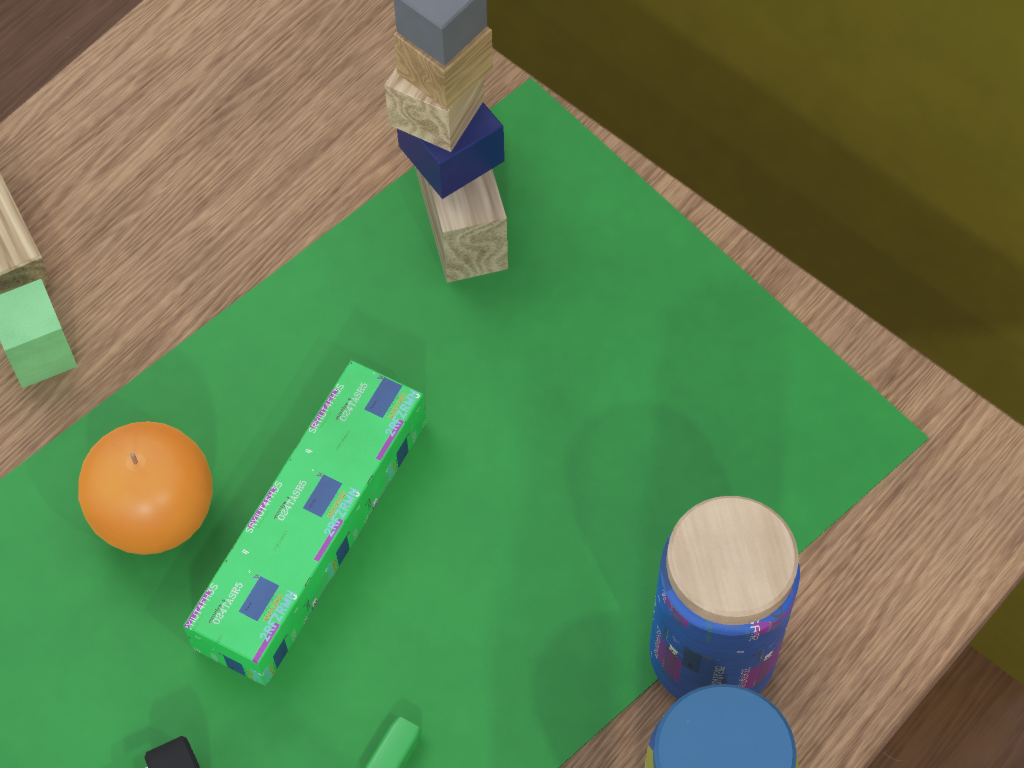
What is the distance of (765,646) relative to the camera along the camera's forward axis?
1059 millimetres

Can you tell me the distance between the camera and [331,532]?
45.08 inches

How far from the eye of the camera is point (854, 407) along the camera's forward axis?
121.7cm

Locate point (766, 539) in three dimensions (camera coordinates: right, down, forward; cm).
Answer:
(12.2, 7.5, 103.0)

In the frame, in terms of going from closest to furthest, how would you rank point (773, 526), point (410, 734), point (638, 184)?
point (773, 526) < point (410, 734) < point (638, 184)

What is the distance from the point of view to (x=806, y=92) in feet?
4.78

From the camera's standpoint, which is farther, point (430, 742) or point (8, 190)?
point (8, 190)

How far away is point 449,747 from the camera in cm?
113.0

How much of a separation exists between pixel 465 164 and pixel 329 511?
210 millimetres

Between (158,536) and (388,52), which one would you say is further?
(388,52)

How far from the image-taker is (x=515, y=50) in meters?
1.71

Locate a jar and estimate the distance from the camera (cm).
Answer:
(723, 596), 101.7 cm

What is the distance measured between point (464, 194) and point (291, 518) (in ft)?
0.70

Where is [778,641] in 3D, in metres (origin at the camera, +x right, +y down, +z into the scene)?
(0.133, 0.129, 1.074)

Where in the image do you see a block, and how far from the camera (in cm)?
(33, 334), 119.3 cm

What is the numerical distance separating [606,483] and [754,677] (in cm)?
15.5

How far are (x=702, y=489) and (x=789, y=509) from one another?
0.05 metres

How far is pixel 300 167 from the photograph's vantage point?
129.6 centimetres

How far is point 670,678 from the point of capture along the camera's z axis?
3.665 feet
